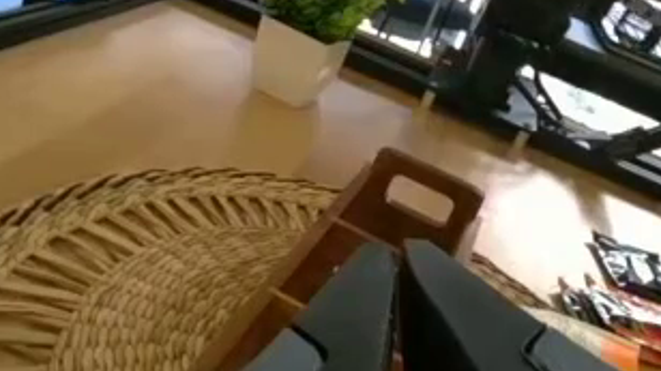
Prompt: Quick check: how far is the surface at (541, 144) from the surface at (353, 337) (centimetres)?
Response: 70.7 centimetres.

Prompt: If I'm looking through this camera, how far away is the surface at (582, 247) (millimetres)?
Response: 568 millimetres.

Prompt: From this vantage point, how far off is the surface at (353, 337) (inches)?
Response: 2.9 inches.

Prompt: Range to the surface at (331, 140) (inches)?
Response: 23.0 inches.

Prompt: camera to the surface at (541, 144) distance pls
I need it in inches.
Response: 29.2 inches.

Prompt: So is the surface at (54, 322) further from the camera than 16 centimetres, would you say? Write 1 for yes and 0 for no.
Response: 1

